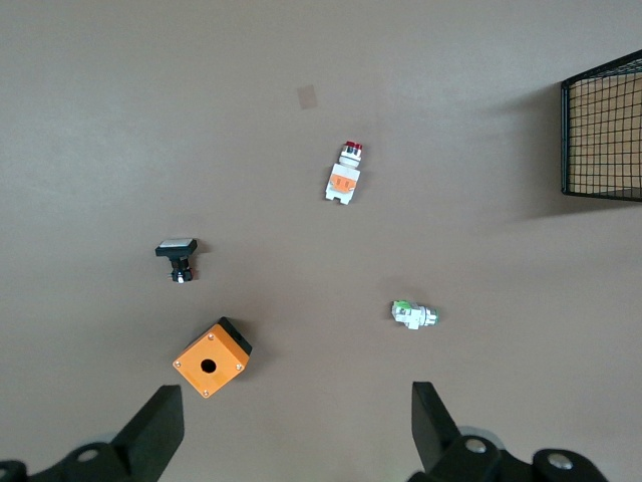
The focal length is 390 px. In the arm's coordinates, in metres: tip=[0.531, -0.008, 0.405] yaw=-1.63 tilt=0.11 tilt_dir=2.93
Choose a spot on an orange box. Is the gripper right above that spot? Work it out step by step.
Orange box: pixel (217, 356)
Where the gripper would land: (321, 231)
Error right in the image: about -0.149 m
Error up in the image: about -0.162 m
Image right, in the arm's axes = (cos(yaw), sin(yaw)) = (cos(-1.63), sin(-1.63)) = (-0.059, -0.998)
Image up, in the arm's axes = (-sin(yaw), cos(yaw)) = (0.998, -0.059)
Move = error right * image right + error up * image up = -0.149 * (-0.059, -0.998) + (-0.162) * (0.998, -0.059) = (-0.153, 0.158) m
New position = tip + move = (0.531, -0.008) + (-0.153, 0.158) = (0.378, 0.150) m
Length of the move = sqrt((-0.153)^2 + 0.158^2) = 0.220 m
Lined up (within 0.02 m)? 0.220 >= 0.02, so no
